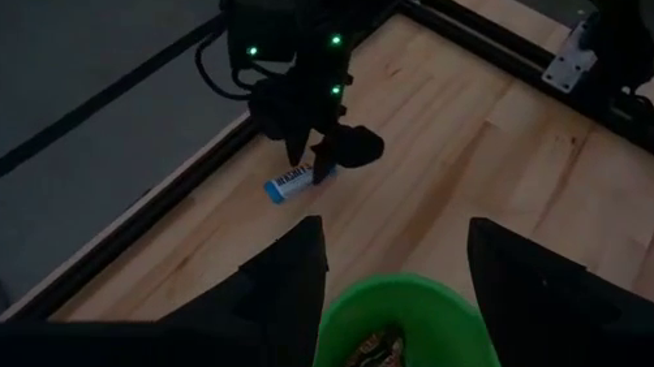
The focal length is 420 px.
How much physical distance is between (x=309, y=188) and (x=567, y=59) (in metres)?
0.491

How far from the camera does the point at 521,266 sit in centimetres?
7.6

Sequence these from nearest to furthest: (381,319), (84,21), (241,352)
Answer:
(241,352)
(381,319)
(84,21)

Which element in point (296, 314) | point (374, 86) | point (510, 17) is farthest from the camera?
point (510, 17)

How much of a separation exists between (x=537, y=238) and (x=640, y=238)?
15.0 centimetres

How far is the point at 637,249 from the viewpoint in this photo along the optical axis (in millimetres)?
535

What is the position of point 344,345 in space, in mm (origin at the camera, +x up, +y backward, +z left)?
(-160, -422, -18)

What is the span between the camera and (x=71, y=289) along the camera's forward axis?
1.644ft

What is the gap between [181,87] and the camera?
5.816ft

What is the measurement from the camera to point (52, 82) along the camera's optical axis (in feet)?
5.821

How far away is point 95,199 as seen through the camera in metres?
1.522

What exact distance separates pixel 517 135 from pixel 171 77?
155.0 cm

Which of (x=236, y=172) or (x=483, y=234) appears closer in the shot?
(x=483, y=234)

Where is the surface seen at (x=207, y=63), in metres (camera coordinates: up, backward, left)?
(0.518, -1.834, 0.507)

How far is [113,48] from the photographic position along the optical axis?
6.136 feet

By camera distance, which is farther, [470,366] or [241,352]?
[470,366]

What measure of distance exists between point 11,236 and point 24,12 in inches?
44.03

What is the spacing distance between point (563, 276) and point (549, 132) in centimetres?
64.4

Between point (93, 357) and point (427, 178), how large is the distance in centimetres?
57.0

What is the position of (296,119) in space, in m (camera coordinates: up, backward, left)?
(0.069, -0.451, 0.032)

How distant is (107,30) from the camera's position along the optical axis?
1.922 meters

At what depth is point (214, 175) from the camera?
0.582 m

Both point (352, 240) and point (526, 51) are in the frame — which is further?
point (526, 51)
